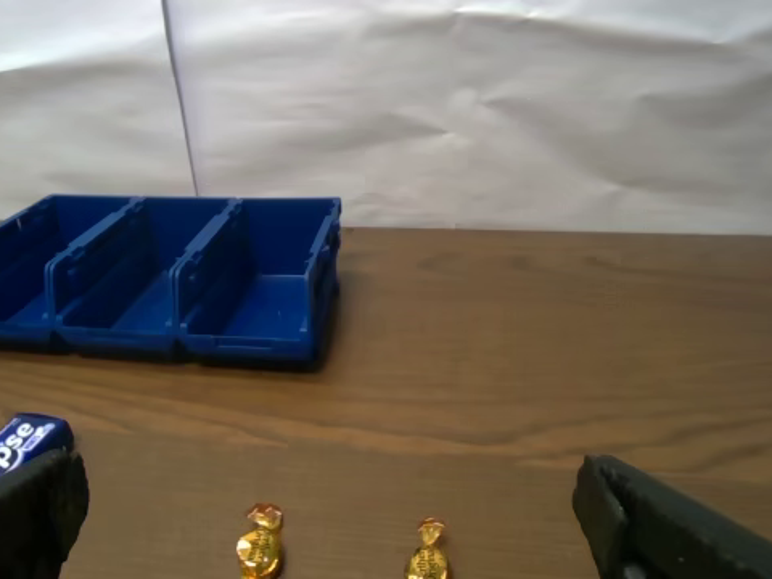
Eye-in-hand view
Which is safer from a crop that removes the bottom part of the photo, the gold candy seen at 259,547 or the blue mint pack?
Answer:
The blue mint pack.
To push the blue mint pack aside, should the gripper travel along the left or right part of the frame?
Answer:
Left.
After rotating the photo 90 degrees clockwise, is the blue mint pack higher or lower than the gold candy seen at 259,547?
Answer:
Higher.
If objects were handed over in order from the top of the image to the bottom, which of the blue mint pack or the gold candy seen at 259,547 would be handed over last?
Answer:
The gold candy.
